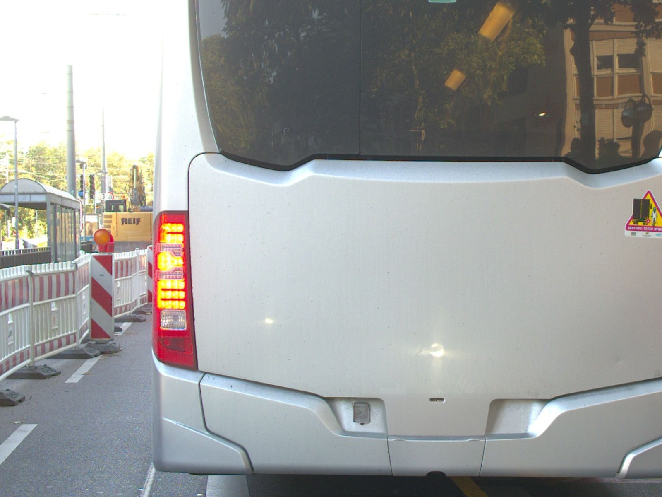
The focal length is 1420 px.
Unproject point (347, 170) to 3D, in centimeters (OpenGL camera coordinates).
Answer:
(8, 37, -668)

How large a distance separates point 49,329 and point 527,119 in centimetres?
939

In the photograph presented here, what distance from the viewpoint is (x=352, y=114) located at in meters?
6.06

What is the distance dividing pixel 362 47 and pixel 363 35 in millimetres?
51

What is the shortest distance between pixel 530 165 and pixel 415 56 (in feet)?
2.23

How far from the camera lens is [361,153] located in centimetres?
606

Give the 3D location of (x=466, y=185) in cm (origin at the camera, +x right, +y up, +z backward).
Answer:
(58, 27, -603)

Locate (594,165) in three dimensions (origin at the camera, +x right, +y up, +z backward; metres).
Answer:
(1.14, 0.35, -6.09)

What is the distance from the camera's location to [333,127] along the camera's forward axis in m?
6.05

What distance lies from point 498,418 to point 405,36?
1.68m

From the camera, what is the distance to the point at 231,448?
6093 mm

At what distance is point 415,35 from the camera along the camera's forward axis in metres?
6.05

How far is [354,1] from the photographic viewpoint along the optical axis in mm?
6095

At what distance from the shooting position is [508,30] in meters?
6.10

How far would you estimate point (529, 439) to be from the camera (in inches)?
240

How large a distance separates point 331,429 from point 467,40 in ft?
5.75

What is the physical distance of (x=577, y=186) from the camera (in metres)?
6.05

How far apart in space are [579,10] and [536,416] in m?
1.74
